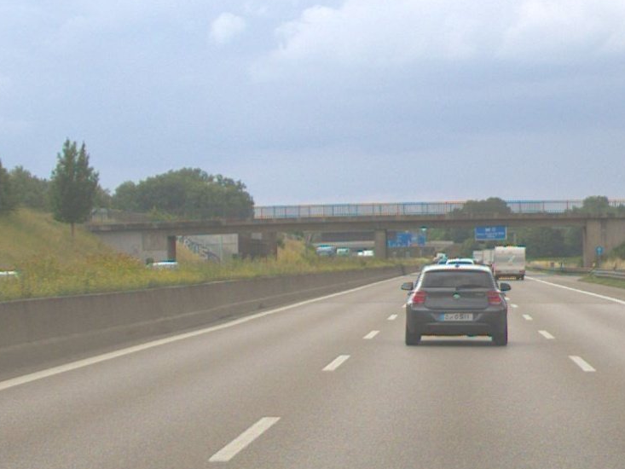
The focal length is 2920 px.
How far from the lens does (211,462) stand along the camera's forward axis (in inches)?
834

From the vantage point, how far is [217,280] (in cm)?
6742

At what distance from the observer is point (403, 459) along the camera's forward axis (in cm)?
2138

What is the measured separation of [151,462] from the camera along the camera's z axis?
21207 mm

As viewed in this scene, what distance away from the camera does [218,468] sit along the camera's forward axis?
66.5 ft

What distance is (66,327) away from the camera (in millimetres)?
43029
